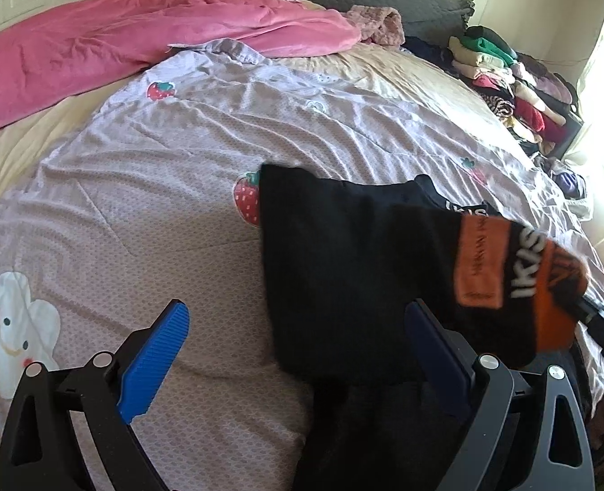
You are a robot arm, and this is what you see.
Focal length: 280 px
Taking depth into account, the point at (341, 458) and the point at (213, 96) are 46.9 cm apart.
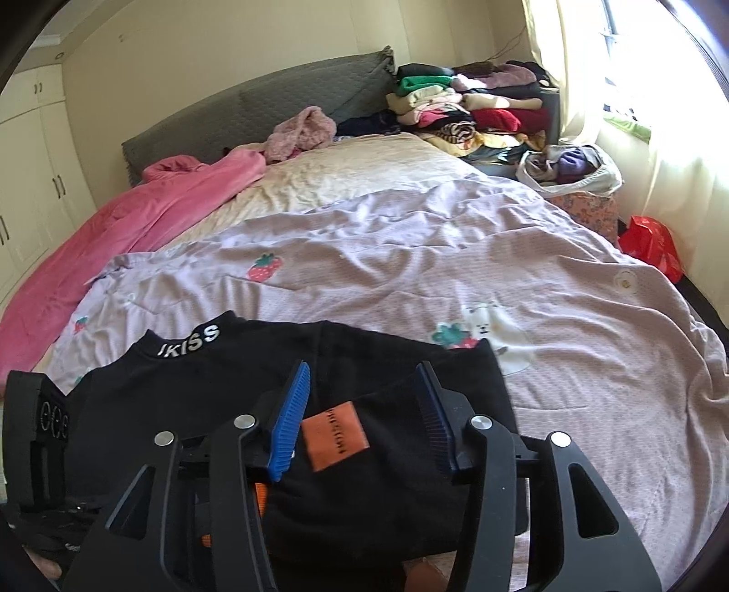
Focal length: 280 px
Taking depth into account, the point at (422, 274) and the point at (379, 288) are 5.1 cm apart.
